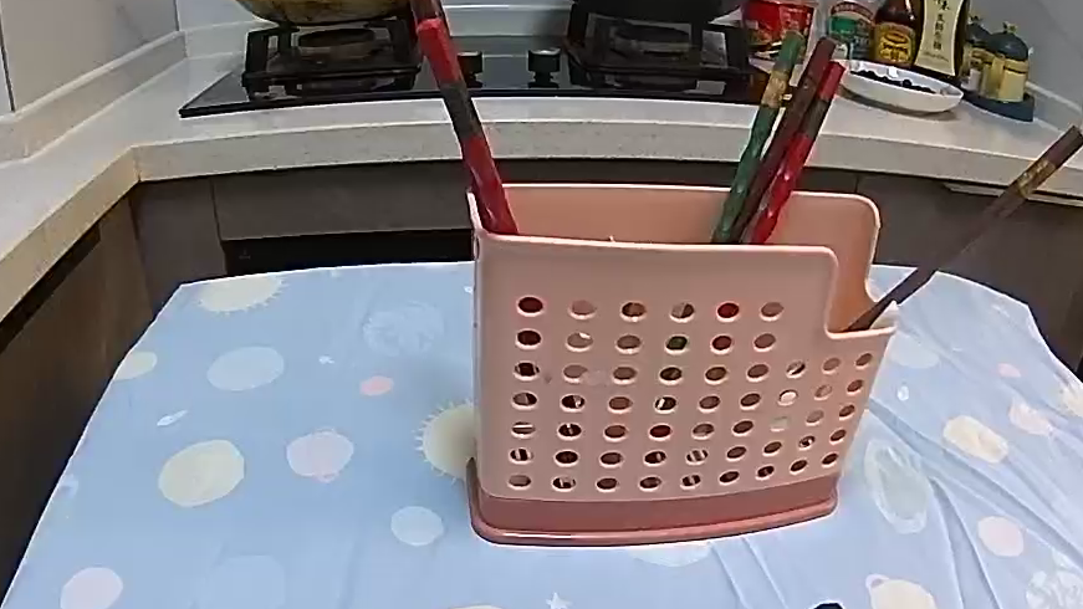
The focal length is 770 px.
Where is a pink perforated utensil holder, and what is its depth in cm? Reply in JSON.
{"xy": [668, 388], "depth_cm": 29.6}
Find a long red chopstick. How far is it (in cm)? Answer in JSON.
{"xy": [433, 29], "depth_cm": 20.6}
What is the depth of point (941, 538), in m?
0.330
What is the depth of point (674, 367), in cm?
29.0
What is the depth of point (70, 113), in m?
0.793
